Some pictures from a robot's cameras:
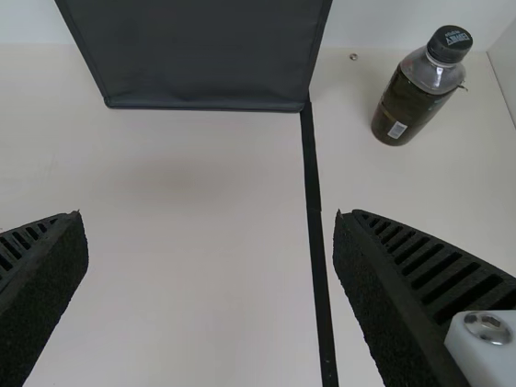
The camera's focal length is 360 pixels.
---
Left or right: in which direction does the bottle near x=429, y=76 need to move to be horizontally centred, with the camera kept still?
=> Left.
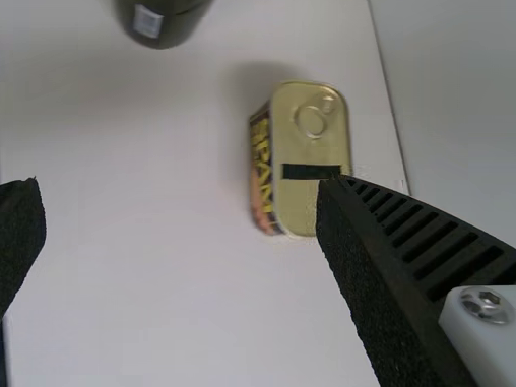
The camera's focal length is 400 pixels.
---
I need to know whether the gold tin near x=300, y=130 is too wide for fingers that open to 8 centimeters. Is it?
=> No.
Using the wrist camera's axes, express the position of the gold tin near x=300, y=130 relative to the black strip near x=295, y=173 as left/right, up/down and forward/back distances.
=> 0 centimeters to the right, 3 centimeters up and 1 centimeter forward.
